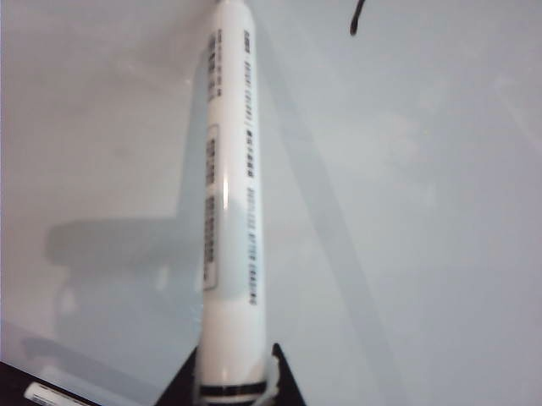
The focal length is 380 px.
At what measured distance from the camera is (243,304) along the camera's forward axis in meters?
0.089

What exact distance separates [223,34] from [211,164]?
0.046 m

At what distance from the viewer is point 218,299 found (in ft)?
0.290

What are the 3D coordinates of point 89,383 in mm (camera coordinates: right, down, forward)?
(-162, 158, 336)

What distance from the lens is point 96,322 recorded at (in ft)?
0.970

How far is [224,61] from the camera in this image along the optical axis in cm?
11.7

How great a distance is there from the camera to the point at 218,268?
0.091m

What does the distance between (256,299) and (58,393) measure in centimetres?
36.2

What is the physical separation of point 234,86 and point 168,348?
0.250 m

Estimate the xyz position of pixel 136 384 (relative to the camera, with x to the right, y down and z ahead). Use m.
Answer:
(-0.114, 0.150, 0.317)

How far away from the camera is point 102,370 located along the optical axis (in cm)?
31.8

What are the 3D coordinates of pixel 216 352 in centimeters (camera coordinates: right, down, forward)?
(-1.3, 3.2, 8.3)

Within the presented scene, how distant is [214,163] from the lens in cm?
10.3

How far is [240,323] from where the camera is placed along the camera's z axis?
0.285 ft

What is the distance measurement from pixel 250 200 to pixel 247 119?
26 mm

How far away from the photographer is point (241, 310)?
8.8 centimetres
